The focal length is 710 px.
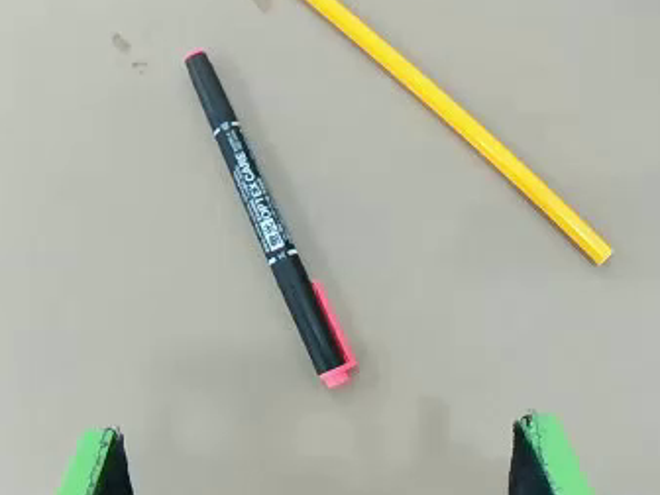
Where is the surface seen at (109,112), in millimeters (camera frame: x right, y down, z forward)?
(-87, -53, 268)

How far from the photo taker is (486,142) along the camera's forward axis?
247 mm

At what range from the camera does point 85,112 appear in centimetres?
26.9

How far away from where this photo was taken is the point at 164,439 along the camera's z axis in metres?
0.25

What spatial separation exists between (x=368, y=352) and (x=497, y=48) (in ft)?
0.40

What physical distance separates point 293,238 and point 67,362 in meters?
0.10

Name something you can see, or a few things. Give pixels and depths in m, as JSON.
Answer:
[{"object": "yellow pencil", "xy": [425, 95], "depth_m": 0.251}]

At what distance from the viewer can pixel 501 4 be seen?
25.7 cm

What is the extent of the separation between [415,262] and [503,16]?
0.328ft

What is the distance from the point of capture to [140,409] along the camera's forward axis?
0.25m

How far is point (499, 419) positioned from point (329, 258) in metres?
0.08

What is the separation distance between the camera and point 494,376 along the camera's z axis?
0.796 ft

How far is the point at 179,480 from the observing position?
0.819 feet

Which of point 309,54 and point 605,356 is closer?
point 605,356

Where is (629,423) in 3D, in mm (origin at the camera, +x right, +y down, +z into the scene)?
(108, 63, 235)

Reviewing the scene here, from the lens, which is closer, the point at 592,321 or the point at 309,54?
the point at 592,321

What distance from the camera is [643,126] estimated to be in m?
0.25
